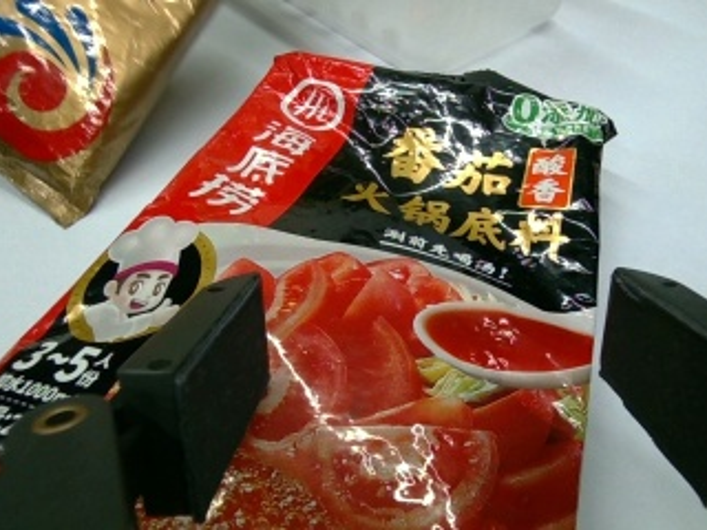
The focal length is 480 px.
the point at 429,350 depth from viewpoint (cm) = 12
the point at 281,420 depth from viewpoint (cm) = 10
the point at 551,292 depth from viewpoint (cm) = 14
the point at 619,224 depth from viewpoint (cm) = 19
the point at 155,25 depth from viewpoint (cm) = 20
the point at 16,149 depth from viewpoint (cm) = 19
